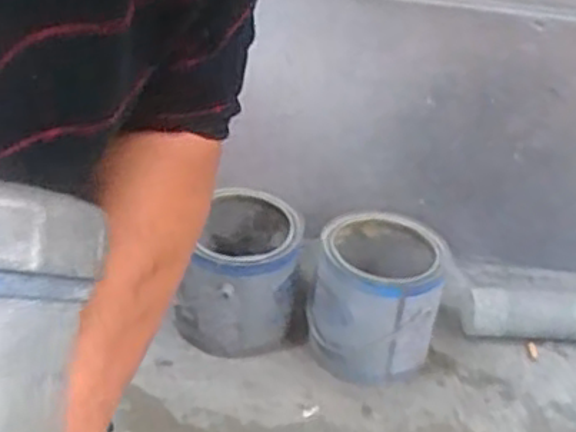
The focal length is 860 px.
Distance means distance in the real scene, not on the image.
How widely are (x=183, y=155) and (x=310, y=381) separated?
0.666 metres

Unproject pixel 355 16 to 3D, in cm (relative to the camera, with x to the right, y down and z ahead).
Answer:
(8.4, -24.8, 106.2)

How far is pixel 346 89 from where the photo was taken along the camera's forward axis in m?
1.105

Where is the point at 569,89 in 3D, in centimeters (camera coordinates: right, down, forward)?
(35.9, -16.1, 108.7)

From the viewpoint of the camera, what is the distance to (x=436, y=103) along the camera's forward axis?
3.669 feet

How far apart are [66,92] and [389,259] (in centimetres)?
85.2

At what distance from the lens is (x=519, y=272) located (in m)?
1.254

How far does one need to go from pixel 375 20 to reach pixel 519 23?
0.175 m

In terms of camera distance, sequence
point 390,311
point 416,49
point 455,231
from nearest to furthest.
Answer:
point 390,311
point 416,49
point 455,231

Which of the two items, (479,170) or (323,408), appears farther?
(479,170)

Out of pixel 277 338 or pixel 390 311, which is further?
pixel 277 338

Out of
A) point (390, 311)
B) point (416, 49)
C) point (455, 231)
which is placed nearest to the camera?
point (390, 311)

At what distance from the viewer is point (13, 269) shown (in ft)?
0.679

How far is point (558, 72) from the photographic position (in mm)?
1071

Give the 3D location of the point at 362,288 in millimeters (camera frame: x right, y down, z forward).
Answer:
(86, 83, 989)

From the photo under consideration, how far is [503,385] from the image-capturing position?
3.493 feet

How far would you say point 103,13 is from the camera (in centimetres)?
28.3

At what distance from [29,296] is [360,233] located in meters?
0.911

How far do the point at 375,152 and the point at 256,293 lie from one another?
273 mm

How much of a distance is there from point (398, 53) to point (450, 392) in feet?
1.410

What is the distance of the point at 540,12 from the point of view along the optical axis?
40.10 inches

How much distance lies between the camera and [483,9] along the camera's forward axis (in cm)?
104.0

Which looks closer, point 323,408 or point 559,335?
point 323,408
